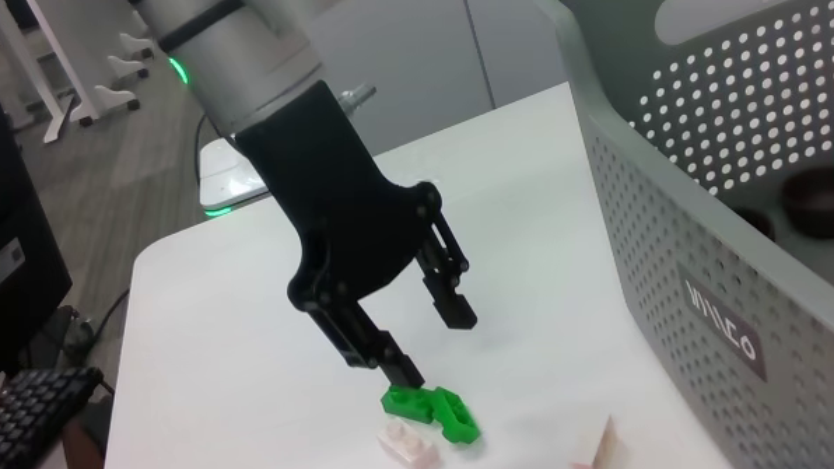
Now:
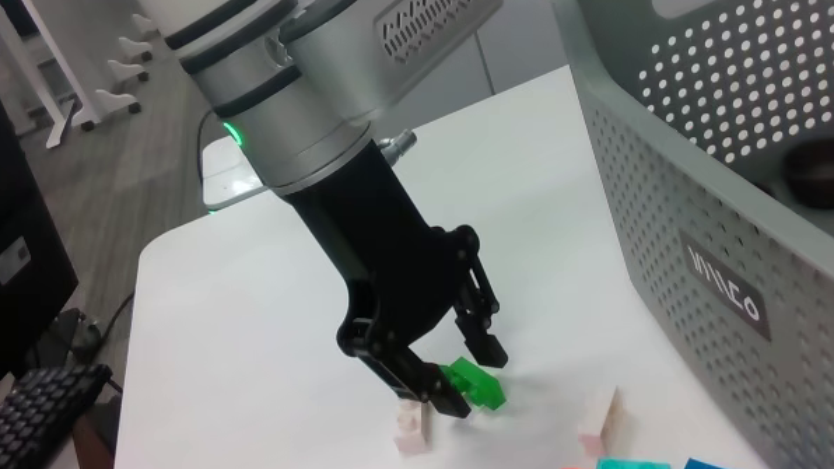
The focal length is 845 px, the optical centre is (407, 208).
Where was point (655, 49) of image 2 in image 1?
[657, 75]
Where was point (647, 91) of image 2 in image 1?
[647, 117]
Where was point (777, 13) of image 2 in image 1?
[780, 41]
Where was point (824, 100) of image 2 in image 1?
[825, 128]
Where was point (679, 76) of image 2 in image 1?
[680, 102]
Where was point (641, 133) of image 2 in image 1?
[641, 166]
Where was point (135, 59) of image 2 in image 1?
[135, 56]
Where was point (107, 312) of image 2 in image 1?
[100, 310]
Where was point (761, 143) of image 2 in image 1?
[761, 170]
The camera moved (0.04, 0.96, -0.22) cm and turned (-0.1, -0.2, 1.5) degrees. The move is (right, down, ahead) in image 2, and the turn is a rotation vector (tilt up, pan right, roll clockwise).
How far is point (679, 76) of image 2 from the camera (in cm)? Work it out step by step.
In image 1: (680, 102)
Lens distortion: small
Corrected for the turn = (680, 102) rotated by (0.1, 0.2, -1.5) degrees = (680, 93)
Disparity in y = 93 - 76 = 17 px
Pixels from centre = 93 - 208 = -115 px
Depth = (focal length · move down - pixels from centre · move ahead) / disparity = (845 · 0.96 - (-115) · (-0.22)) / 17 = (811.2 - 25.3) / 17 = 785.9 / 17 = 46.2 cm
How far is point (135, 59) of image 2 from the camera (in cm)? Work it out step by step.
In image 1: (135, 56)
Lens distortion: small
Corrected for the turn = (135, 56) rotated by (0.1, 0.2, -1.5) degrees = (134, 62)
Disparity in y = 62 - 59 = 3 px, too small to triangulate
Depth by eye ≈ 373.7 cm
